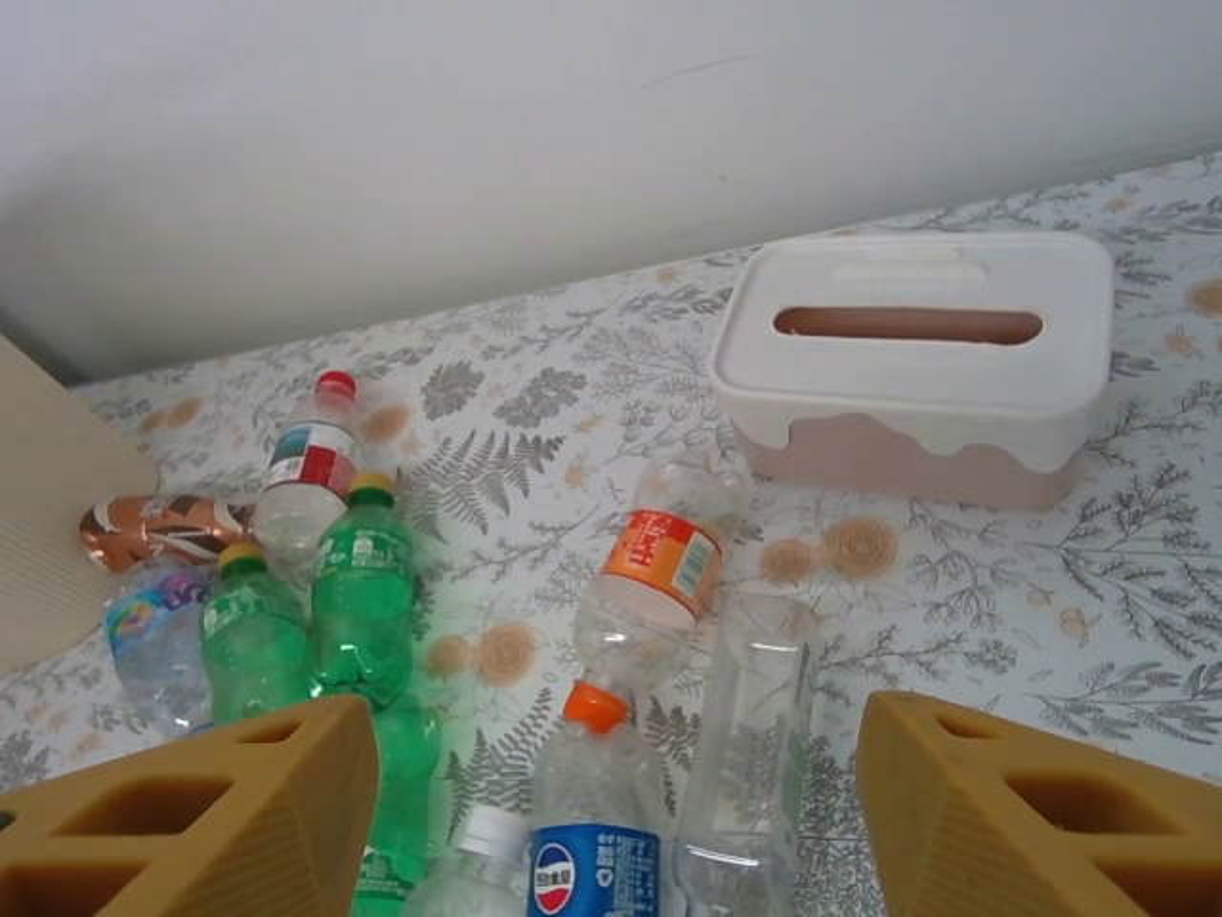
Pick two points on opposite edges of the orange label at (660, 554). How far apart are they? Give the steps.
True size ≈ 5.6 cm
Edge pixels: (622, 535), (715, 582)
Apparent size = √((715 - 622)² + (582 - 535)²) = 104 px
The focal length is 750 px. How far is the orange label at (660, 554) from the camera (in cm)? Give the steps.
Depth = focal length × true size / apparent size = 750 × 5.6 / 104 = 40.4 cm
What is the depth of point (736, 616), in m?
0.356
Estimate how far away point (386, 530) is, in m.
0.483
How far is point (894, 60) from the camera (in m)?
0.521
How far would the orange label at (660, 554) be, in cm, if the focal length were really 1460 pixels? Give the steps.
Depth = focal length × true size / apparent size = 1460 × 5.6 / 104 = 78.6 cm
